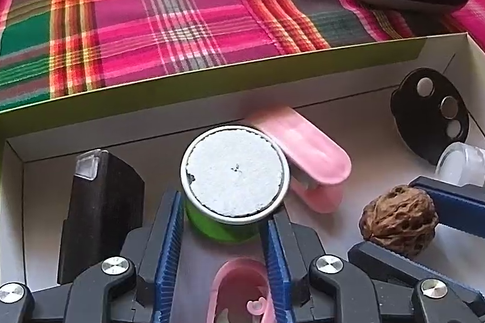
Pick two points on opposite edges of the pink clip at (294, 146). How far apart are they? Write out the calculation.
Real size ≈ 4.6 cm
Opposite edges: (260, 112), (342, 194)
Apparent size = √((342 − 260)² + (194 − 112)²) = 116 px
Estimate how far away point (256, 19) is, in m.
0.211
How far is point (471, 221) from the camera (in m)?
0.102
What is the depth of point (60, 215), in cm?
12.5
